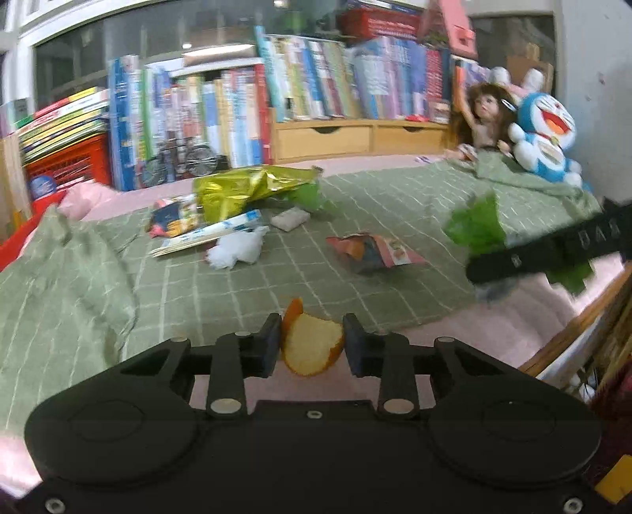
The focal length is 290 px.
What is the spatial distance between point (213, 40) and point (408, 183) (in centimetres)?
72.2

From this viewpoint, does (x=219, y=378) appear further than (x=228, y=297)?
No

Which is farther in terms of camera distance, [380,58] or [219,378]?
[380,58]

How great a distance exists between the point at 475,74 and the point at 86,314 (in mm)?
971

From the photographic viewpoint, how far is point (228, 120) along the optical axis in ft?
1.97

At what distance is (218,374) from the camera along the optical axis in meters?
0.07

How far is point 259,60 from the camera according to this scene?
53.6 cm

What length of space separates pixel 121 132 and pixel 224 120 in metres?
0.23

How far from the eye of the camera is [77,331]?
17.8cm

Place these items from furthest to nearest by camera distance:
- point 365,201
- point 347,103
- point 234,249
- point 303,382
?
point 347,103
point 365,201
point 234,249
point 303,382

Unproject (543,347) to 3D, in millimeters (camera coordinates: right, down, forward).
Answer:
(177, 75, 167)

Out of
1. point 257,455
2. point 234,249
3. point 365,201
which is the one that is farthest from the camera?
point 365,201

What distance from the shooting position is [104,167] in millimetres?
483

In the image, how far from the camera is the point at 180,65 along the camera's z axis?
0.51 metres

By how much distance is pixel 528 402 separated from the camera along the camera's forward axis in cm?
5.0

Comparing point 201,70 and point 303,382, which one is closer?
point 303,382

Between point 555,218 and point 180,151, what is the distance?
0.73m

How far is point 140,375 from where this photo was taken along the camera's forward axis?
0.232 feet

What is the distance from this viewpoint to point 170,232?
310mm

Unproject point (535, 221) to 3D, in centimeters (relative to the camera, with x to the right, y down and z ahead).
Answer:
(32.9, -4.2, 34.8)

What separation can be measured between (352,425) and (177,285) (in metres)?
0.23

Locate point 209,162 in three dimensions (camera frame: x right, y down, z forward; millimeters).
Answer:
(-228, -192, 601)

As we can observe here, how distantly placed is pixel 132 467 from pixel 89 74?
3.416 ft
